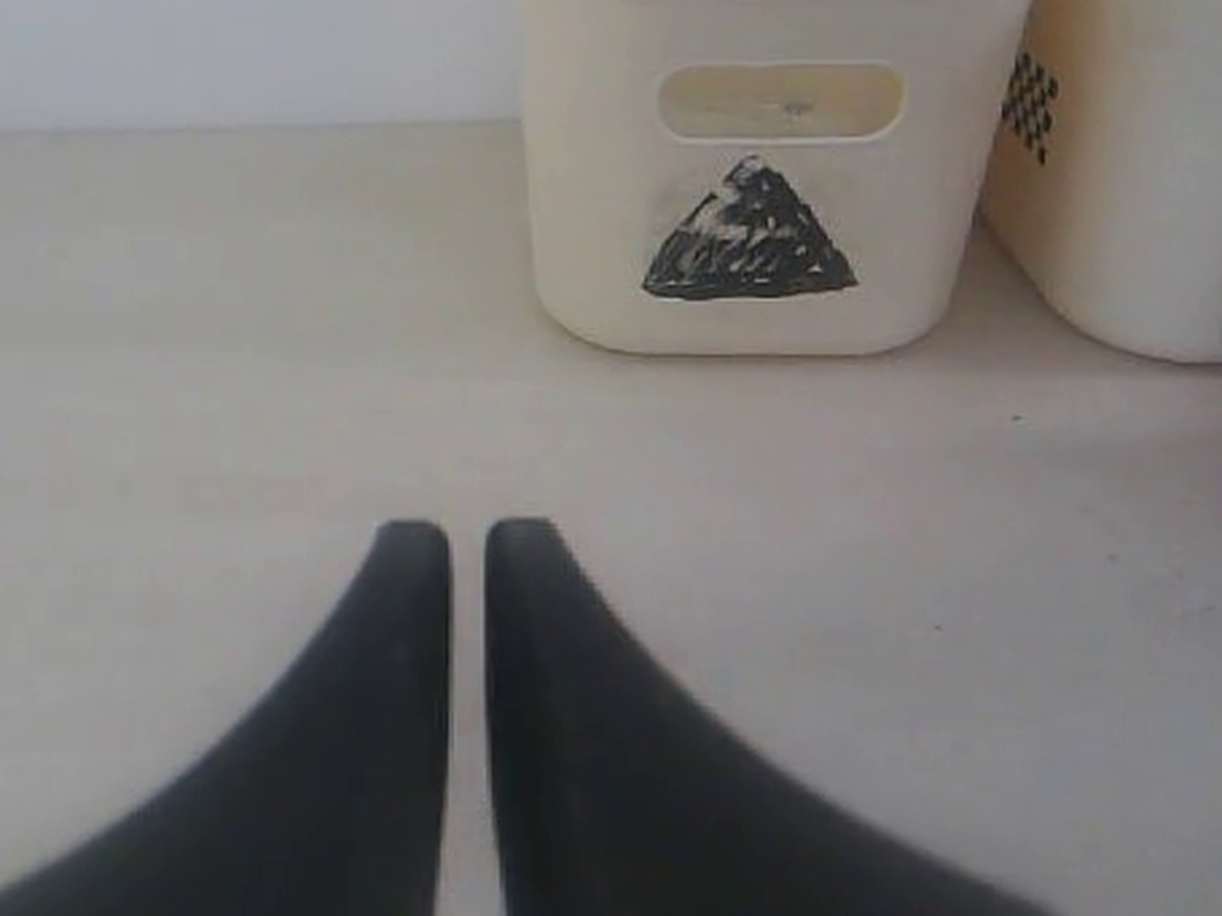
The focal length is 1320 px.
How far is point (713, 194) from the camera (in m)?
0.443
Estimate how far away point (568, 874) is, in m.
0.063
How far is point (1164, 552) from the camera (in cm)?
39.6
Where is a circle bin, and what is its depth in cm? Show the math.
Location: (774, 12)
Opposite edges: (522, 87), (1003, 87)
Size in the image = 1003 - 522 = 481 px
Real size ~ 15.8 cm
Distance from the camera = focal length * real size / size in the image = 1320 * 15.8 / 481 = 43.4 cm
